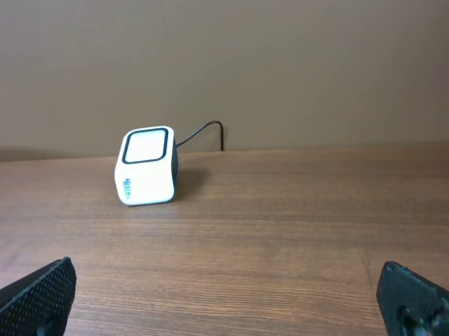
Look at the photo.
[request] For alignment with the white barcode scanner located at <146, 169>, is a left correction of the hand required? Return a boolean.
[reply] true
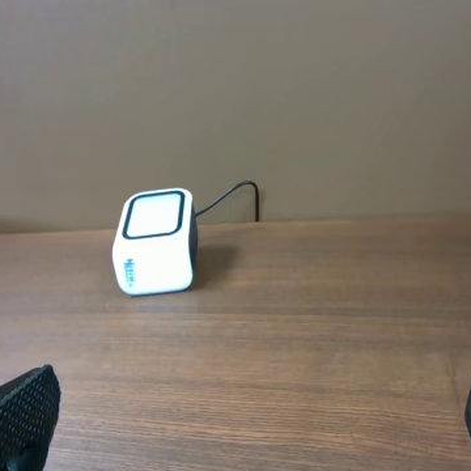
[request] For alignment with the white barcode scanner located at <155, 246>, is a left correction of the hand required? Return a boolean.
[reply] true
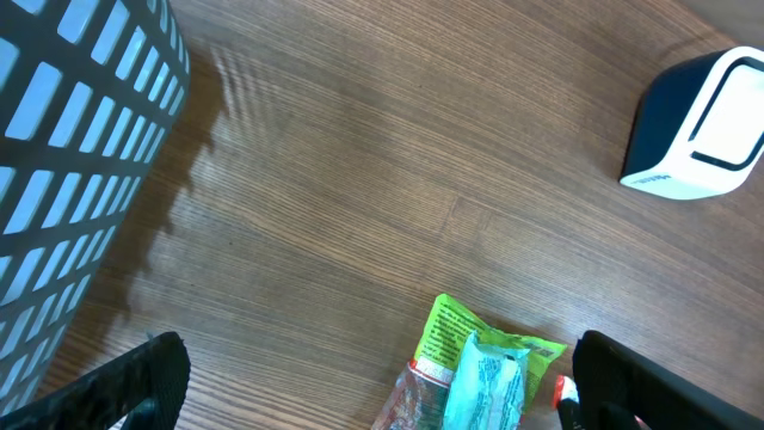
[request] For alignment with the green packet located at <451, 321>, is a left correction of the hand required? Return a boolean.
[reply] false
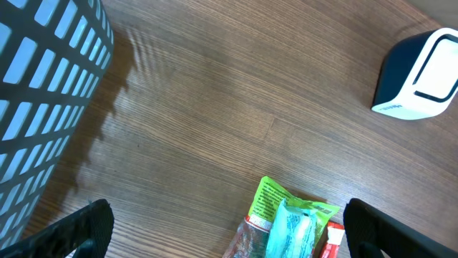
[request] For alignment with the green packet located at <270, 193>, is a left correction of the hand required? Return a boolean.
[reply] false
